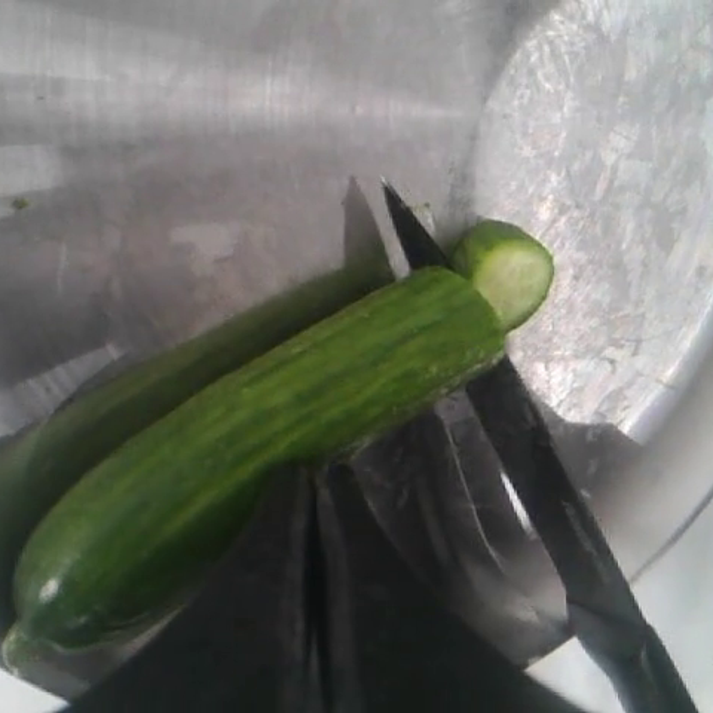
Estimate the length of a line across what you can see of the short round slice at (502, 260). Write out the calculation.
Real size ≈ 2.2 cm
Opposite edges: (474, 224), (538, 306)
Size in pixels = √((538 - 474)² + (306 - 224)²) = 104 px
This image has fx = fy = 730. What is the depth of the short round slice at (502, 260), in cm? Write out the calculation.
Distance = focal length × real size / size in pixels = 730 × 2.2 / 104 = 15.4 cm
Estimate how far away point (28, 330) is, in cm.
11.7
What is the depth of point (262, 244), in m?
0.135
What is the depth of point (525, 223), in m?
0.165
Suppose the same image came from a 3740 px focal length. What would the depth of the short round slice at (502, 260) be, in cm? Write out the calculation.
Distance = focal length × real size / size in pixels = 3740 × 2.2 / 104 = 79.1 cm
